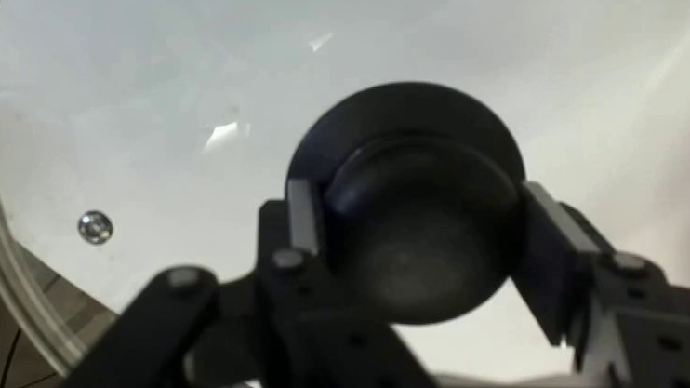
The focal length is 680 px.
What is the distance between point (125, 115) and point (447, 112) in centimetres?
20.5

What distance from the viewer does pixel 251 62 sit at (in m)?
0.306

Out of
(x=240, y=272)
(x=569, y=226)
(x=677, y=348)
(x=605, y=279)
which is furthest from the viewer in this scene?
(x=240, y=272)

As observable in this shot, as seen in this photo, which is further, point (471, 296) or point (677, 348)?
point (471, 296)

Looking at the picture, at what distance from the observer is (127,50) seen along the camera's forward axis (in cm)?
30.3

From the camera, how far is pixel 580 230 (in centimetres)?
14.8

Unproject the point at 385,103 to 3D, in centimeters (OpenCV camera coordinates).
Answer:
(0.9, -2.2, 16.3)

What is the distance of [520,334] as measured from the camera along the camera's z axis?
1.246ft

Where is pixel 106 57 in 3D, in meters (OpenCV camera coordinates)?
(-0.111, -0.063, 0.305)

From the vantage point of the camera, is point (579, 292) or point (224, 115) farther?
point (224, 115)

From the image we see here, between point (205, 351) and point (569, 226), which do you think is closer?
point (205, 351)

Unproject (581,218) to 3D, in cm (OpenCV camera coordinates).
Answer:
(5.1, 0.5, 15.4)

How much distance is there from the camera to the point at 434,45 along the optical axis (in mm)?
301

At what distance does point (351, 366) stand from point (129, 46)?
24.8cm

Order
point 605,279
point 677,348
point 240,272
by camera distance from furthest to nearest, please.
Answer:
point 240,272, point 605,279, point 677,348

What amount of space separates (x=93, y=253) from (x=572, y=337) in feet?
0.891

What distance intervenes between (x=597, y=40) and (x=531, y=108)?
39 millimetres

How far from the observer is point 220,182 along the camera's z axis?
0.337 meters

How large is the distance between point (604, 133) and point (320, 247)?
22.4 cm

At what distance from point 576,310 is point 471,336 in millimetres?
248

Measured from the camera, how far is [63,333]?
212mm

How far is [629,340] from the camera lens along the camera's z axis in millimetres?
104

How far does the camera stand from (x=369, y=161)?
0.508 feet
